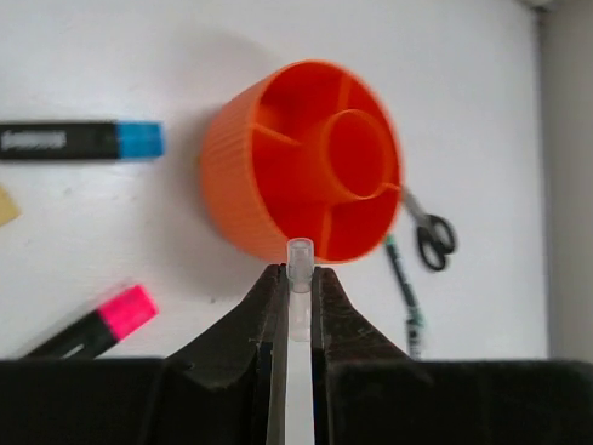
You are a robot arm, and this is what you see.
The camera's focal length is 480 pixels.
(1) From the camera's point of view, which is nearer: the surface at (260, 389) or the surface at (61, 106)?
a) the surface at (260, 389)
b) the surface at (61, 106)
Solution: a) the surface at (260, 389)
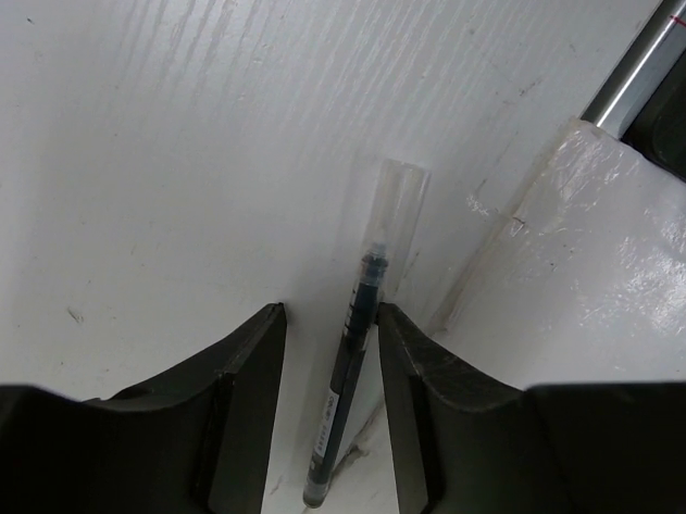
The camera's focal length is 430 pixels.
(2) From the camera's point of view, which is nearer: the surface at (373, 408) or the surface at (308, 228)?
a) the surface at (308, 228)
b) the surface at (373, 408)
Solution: a) the surface at (308, 228)
